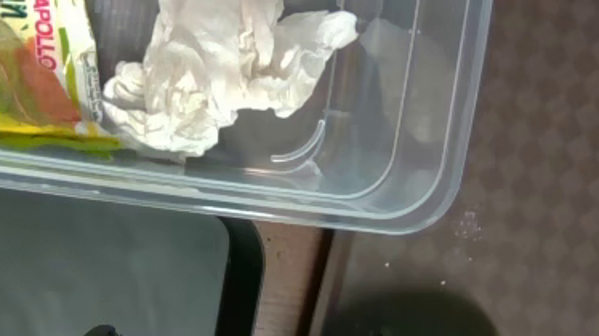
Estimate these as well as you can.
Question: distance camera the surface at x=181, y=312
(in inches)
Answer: About 10 in.

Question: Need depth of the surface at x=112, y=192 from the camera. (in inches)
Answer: About 6 in.

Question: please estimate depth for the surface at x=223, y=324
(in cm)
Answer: About 25 cm.

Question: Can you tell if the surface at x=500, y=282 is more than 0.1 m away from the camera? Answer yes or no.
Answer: Yes.

